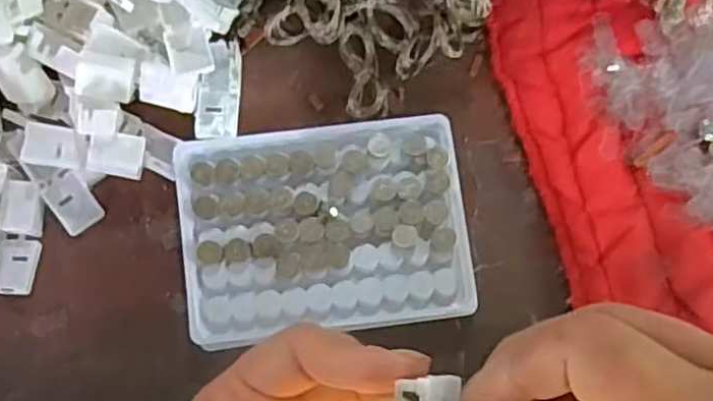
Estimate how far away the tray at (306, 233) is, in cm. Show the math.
Edges: (181, 252), (466, 219)
Actual span ~ 13.5 cm
Apparent span = sqrt((466 - 181)**2 + (252 - 219)**2) = 287 px
Focal length ~ 730 px
Distance from the camera = focal length * actual span / apparent span = 730 * 13.5 / 287 = 34.3 cm
